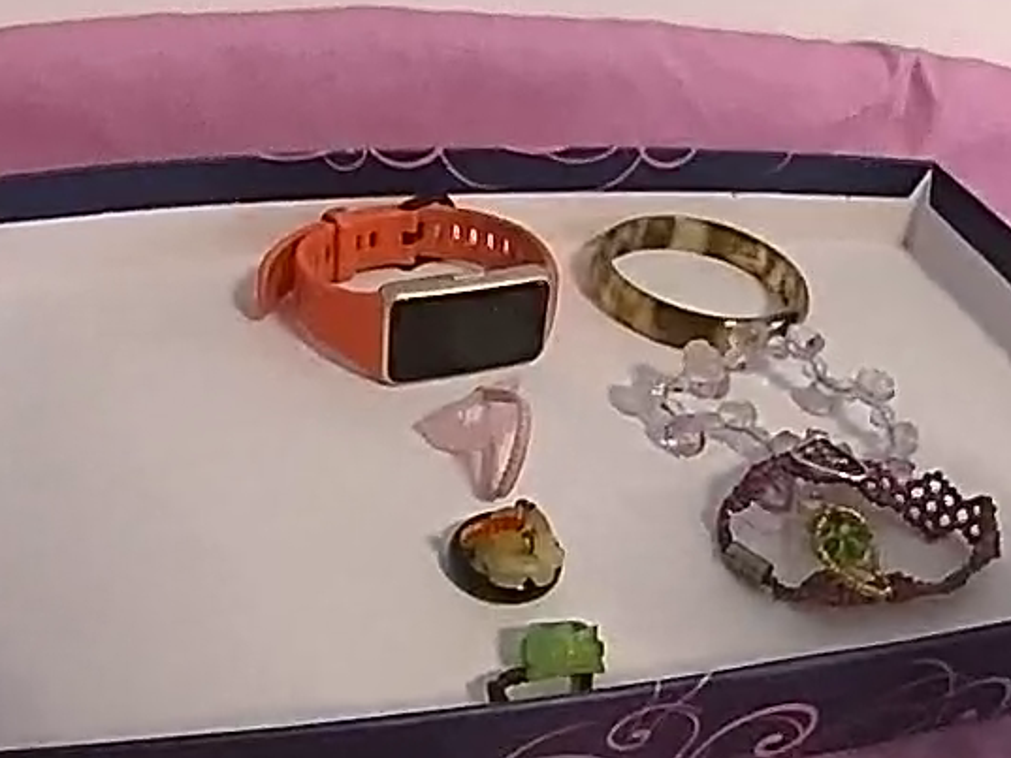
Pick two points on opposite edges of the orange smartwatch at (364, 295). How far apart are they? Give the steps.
Actual size ≈ 7.5 cm
Edge pixels: (252, 306), (556, 278)
Size in pixels = √((556 - 252)² + (306 - 278)²) = 305 px
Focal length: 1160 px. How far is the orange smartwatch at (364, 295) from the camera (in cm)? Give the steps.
Depth = focal length × actual size / size in pixels = 1160 × 7.5 / 305 = 28.5 cm
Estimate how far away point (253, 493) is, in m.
0.24
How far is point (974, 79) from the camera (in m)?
0.39
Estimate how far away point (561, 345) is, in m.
0.28
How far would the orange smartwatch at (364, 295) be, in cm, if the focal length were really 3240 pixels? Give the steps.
Depth = focal length × actual size / size in pixels = 3240 × 7.5 / 305 = 79.7 cm
